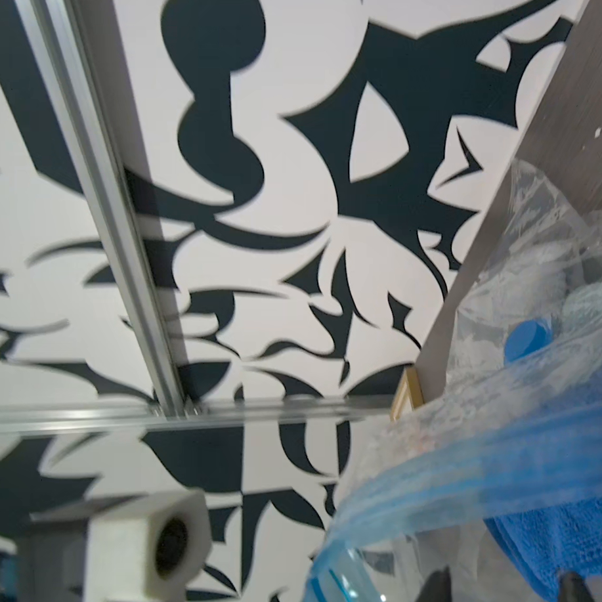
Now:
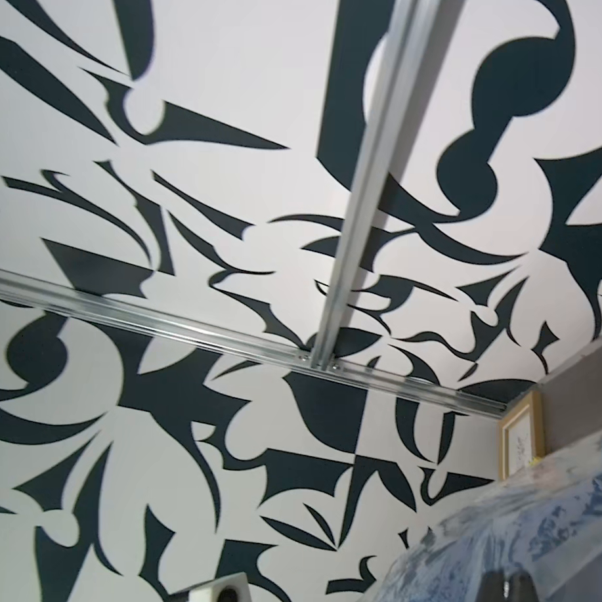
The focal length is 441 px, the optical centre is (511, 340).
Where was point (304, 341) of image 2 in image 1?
[149, 392]
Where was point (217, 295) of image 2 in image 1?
[18, 369]
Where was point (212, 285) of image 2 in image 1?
[4, 360]
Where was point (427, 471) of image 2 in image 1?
[328, 486]
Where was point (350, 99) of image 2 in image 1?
[32, 92]
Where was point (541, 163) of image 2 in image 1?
[289, 120]
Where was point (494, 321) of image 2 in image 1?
[337, 308]
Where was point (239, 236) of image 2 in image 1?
[3, 291]
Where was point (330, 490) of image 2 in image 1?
[219, 537]
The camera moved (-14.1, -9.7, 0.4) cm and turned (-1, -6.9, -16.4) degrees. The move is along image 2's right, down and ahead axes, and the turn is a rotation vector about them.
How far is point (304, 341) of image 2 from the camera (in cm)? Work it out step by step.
In image 1: (149, 392)
Lens distortion: small
Corrected for the turn = (149, 392) rotated by (1, 6.9, 16.4) degrees = (231, 292)
Disparity in x = 231 - 304 = -73 px
Pixels from centre = 231 - 511 = -280 px
Depth = (focal length * move right - pixels from centre * move ahead) / disparity = (441 * (-14.1) - (-280) * 0.4) / (-73) = (-6218.1 - (-112)) / (-73) = -6106.1 / (-73) = 83.6 cm
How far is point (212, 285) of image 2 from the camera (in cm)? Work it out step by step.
In image 1: (4, 360)
Lens distortion: small
Corrected for the turn = (4, 360) rotated by (1, 6.9, 16.4) degrees = (125, 230)
Disparity in x = 125 - 212 = -87 px
Pixels from centre = 125 - 511 = -386 px
Depth = (focal length * move right - pixels from centre * move ahead) / disparity = (441 * (-14.1) - (-386) * 0.4) / (-87) = (-6218.1 - (-154.4)) / (-87) = -6063.7 / (-87) = 69.7 cm
